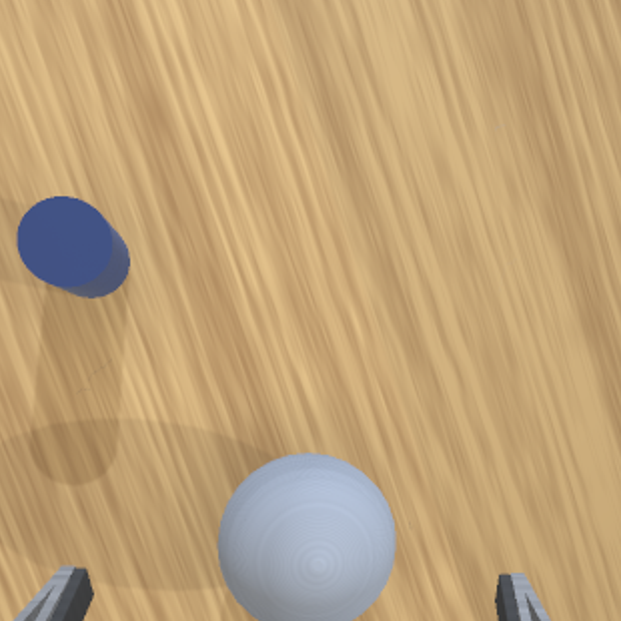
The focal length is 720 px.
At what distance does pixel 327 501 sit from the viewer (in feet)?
0.79

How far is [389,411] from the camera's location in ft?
1.00

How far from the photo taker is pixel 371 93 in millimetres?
315

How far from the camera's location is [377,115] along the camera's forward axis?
314 millimetres

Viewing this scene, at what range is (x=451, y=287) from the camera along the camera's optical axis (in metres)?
0.31

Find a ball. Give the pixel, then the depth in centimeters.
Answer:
(307, 543), 23.3 centimeters

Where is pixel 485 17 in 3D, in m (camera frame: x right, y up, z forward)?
(0.076, 0.124, 0.322)

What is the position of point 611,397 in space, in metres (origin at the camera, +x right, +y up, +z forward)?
(0.138, -0.039, 0.317)

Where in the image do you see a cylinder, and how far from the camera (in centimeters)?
(73, 247), 25.6 centimeters

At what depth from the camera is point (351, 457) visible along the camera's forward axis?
303mm

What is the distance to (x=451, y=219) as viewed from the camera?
1.033ft

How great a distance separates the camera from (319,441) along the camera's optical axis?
11.88 inches
